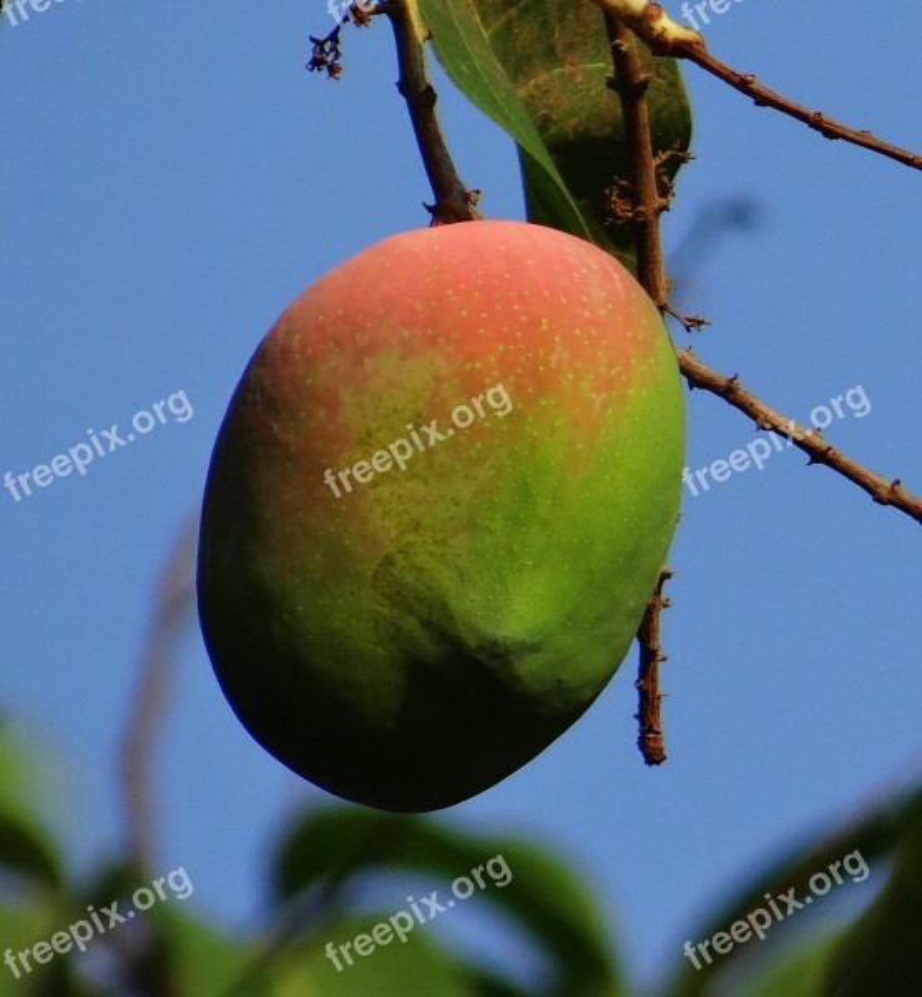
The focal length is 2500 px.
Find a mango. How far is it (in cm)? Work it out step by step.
Position in the image: (442, 510)
Opposite edges: (328, 790), (552, 231)
Size in the image = √((552 − 328)² + (790 − 231)²) = 602 px
True size ≈ 10.8 cm
Depth = focal length × true size ÷ size in the image = 2500 × 10.8 ÷ 602 = 44.9 cm
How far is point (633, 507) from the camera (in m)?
0.456
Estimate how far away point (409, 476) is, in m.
0.438
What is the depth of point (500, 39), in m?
0.572
